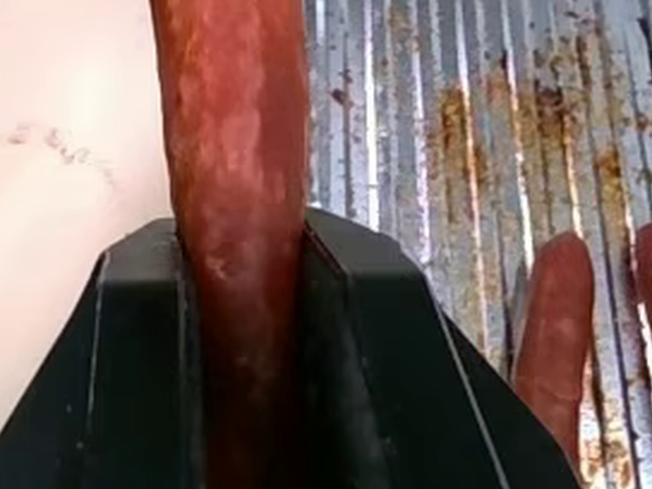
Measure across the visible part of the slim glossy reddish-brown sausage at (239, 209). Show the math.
Physical span ≈ 1.2 cm
Edges: (173, 214), (304, 205)
Span in the image = √((304 - 173)² + (214 - 205)²) = 131 px
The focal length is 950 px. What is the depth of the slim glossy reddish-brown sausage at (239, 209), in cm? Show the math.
Distance from the camera = focal length · physical span / span in the image = 950 · 1.2 / 131 = 8.7 cm
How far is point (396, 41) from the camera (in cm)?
25.8
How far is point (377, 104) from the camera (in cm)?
25.2
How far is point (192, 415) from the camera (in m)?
0.07
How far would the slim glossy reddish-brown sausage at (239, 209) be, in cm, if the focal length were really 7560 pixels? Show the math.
Distance from the camera = focal length · physical span / span in the image = 7560 · 1.2 / 131 = 69.3 cm
